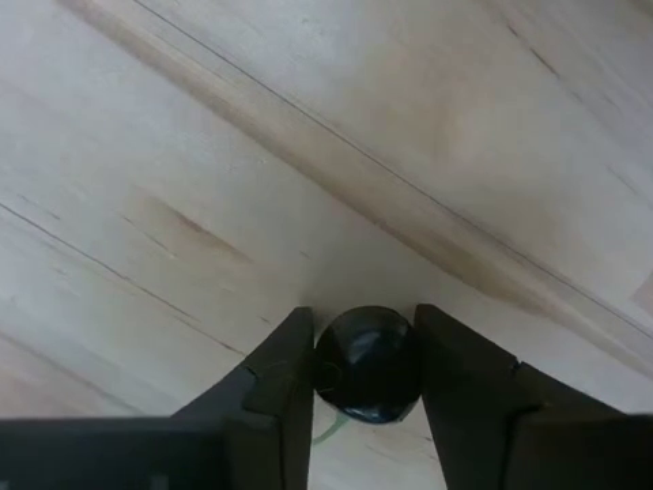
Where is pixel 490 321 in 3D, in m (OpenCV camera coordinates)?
(0.038, 0.018, 0.101)

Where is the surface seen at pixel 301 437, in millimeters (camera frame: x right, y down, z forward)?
(-5, 36, 82)

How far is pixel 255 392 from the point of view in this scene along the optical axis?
64 millimetres

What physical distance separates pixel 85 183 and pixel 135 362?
0.139 feet

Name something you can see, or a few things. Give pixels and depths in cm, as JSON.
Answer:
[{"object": "dark round berry", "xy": [365, 361], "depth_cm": 9.2}]

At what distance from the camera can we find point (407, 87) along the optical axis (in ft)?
0.291

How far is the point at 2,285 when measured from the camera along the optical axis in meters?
0.097

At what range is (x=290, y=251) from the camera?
96 mm

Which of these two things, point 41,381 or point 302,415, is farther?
point 41,381

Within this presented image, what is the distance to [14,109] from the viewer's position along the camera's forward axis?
8.8 cm

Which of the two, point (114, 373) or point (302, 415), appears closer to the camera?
point (302, 415)

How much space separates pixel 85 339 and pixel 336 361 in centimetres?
5.9

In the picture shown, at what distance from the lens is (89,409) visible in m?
0.105

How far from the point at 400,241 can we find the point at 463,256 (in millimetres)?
14

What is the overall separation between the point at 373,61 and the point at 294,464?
0.077 meters

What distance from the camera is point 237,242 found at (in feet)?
0.314

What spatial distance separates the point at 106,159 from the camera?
0.091m
